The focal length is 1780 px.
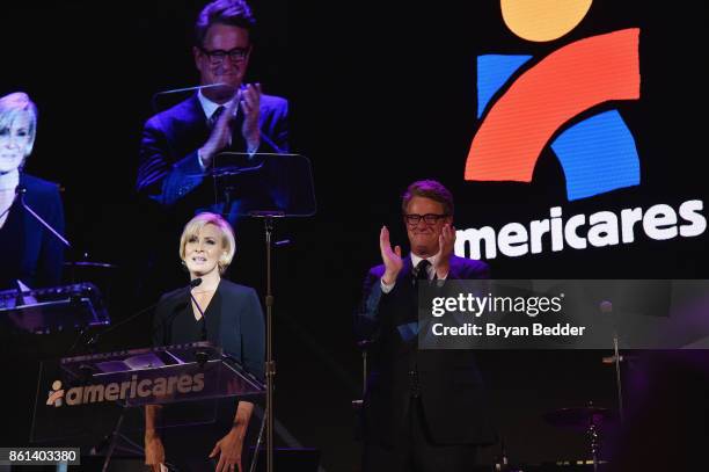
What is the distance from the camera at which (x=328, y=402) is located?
10773 mm

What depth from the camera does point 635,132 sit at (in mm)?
10680

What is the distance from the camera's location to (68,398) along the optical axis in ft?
21.5

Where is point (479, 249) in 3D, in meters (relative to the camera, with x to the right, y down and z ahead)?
(0.74, 0.08, 10.66)

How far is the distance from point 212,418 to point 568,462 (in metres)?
2.73

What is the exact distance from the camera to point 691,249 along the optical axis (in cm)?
1025

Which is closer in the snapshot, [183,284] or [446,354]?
[446,354]

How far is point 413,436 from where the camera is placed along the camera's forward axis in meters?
6.78

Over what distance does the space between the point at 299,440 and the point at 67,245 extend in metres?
1.94

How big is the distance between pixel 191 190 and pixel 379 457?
15.0 feet

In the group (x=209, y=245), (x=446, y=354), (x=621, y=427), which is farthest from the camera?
(x=209, y=245)

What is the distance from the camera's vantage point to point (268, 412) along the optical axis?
7062 millimetres

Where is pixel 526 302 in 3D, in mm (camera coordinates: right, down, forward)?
(988, 379, 10242)

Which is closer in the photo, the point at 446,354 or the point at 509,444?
the point at 446,354

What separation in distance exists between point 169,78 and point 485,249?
2.43 metres

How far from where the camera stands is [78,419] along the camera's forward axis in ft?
21.5

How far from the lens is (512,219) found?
10750mm

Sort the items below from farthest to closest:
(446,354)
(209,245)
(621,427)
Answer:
(209,245) > (446,354) > (621,427)

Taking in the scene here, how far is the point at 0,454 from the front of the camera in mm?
9523

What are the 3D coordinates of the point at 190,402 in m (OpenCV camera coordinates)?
(-0.65, 0.66, 7.09)

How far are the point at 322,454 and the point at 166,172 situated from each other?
2080mm

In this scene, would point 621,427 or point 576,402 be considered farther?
point 576,402

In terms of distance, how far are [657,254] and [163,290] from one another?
117 inches
